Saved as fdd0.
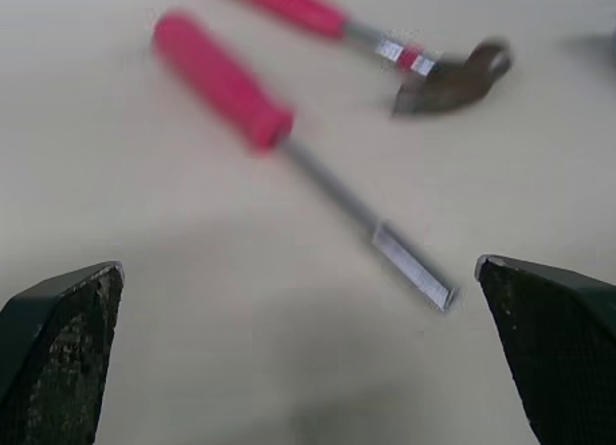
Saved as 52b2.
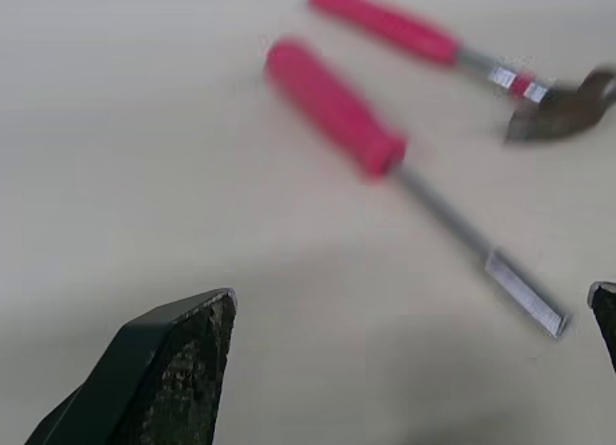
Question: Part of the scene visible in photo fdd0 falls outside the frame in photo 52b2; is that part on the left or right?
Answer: right

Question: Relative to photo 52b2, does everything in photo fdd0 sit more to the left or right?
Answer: left

